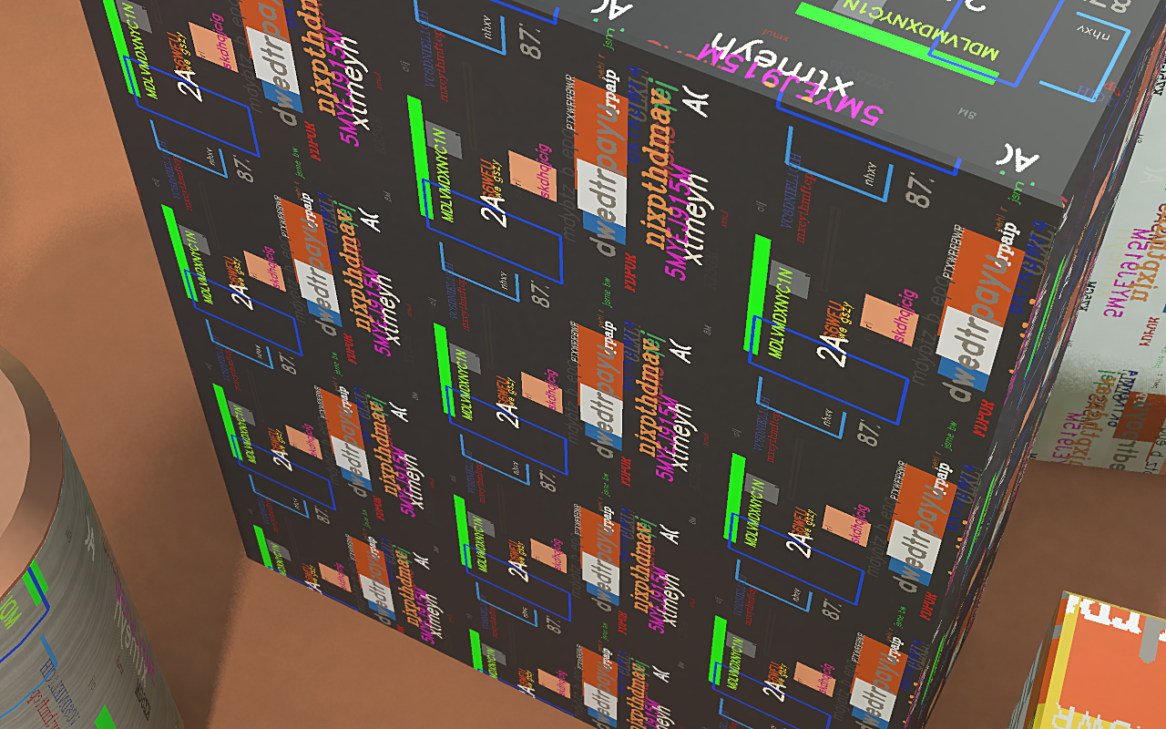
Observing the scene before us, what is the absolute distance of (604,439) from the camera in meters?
0.308

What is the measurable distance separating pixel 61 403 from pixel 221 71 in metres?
0.186

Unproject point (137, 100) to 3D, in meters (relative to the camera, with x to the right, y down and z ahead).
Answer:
(-0.069, -0.041, 0.299)

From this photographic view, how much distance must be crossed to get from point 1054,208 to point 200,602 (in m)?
0.249

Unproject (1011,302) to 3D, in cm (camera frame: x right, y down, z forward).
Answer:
(5.2, -0.8, 23.5)

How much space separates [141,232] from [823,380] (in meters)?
0.255

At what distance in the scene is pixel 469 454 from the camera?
1.096ft

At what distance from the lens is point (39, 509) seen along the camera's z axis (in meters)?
0.291

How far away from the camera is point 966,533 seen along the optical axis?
0.284 m

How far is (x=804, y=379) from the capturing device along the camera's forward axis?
26.8 centimetres

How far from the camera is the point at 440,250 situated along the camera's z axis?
0.289m

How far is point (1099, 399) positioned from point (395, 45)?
213 millimetres

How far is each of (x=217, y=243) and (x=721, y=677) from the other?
11.9 cm

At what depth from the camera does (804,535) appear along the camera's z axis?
0.984 ft

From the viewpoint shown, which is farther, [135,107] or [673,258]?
[135,107]

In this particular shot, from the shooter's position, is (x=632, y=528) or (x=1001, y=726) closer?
(x=632, y=528)

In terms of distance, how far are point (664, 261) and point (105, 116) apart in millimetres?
274

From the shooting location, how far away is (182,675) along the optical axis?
0.407 m

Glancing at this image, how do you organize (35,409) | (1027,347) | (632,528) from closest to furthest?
(1027,347) → (35,409) → (632,528)

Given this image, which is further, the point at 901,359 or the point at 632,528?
the point at 632,528

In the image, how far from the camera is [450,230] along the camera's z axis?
11.16 inches

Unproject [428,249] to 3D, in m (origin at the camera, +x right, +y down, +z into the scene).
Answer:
(-0.023, -0.017, 0.290)

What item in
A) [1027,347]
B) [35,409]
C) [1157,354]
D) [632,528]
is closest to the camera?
[1027,347]
